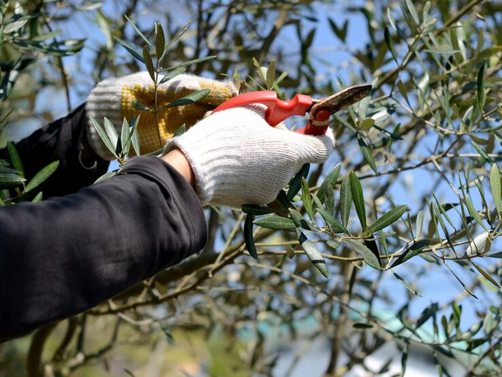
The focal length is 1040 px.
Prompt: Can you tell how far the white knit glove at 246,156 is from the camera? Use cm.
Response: 105.8 cm

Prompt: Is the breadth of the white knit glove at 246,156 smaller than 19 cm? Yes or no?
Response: yes

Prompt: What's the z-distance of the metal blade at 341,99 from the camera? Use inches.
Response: 42.6 in

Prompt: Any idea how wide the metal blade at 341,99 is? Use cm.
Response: 1.8 cm

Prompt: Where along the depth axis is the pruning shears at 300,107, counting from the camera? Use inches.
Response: 43.7 in

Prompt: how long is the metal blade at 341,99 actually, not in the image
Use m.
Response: 0.069 m

